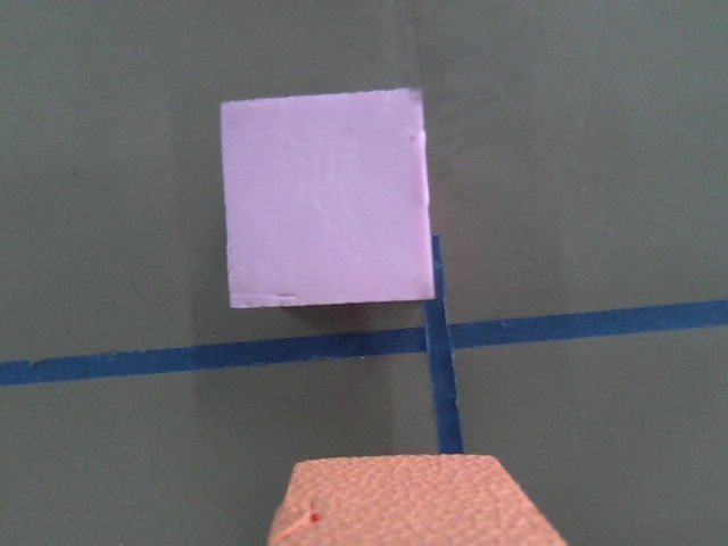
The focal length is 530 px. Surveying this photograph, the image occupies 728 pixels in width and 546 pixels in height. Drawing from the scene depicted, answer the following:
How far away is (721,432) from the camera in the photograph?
0.641ft

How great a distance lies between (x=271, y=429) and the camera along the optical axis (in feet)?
0.682

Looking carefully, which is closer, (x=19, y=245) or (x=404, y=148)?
(x=404, y=148)

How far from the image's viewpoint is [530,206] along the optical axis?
0.205 m

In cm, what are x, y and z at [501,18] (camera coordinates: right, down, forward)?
(5.5, -10.2, 21.0)

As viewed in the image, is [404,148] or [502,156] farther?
[502,156]

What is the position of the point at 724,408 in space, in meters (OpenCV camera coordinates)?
(0.134, 0.050, 0.196)

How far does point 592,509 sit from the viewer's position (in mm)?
197

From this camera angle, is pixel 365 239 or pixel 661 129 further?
pixel 661 129

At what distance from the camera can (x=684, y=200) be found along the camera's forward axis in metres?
0.201

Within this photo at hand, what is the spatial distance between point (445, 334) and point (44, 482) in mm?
171

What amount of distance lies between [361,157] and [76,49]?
0.148 m

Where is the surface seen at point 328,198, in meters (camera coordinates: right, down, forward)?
(-0.011, -0.023, 0.158)

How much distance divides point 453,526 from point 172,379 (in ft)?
0.493

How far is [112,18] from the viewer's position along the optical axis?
8.69 inches

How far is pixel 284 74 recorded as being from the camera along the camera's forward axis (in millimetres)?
216

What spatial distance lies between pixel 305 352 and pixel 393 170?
0.284 ft

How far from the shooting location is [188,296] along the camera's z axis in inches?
8.43

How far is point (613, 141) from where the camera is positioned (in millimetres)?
204

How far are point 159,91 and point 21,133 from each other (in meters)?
0.062

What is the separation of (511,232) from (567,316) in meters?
0.038
